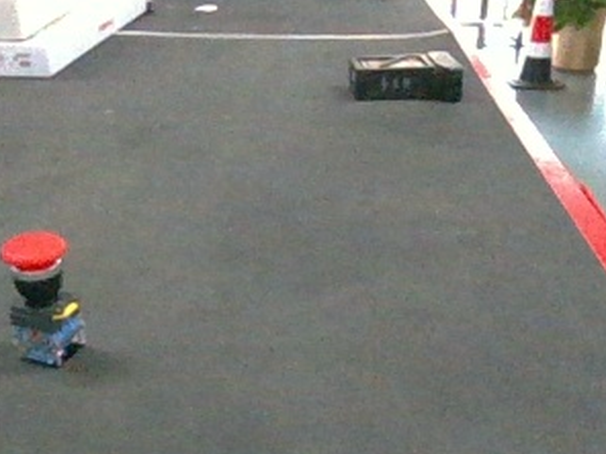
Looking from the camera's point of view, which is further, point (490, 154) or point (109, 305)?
point (490, 154)

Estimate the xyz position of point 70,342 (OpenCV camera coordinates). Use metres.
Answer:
(-0.150, 0.075, 0.525)

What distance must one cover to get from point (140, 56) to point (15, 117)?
14.03 inches

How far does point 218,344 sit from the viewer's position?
55.4 centimetres

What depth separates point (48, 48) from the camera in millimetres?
1224

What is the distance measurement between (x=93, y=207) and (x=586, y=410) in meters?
0.490

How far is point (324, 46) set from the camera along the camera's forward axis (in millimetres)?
1434

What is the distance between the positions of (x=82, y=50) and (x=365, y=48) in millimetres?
456

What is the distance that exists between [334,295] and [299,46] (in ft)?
2.890

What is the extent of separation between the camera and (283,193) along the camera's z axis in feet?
2.715

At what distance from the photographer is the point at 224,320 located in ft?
1.922

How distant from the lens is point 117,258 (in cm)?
67.8

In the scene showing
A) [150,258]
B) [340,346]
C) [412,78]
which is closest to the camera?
[340,346]

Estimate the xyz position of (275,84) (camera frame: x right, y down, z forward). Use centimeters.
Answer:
(-4.0, -19.6, 119.8)

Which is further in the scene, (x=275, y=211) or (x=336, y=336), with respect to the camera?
(x=275, y=211)

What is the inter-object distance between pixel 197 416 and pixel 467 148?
0.577m

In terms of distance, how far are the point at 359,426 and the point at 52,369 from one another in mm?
201

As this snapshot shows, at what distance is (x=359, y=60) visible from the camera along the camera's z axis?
1.157 meters

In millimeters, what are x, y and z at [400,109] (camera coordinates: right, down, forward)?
(124, -148, 1092)

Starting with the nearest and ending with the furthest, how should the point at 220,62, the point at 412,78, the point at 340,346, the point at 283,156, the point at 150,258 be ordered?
the point at 340,346 → the point at 150,258 → the point at 283,156 → the point at 412,78 → the point at 220,62

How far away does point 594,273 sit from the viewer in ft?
2.222

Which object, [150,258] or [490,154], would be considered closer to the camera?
[150,258]

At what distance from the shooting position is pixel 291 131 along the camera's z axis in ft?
3.289
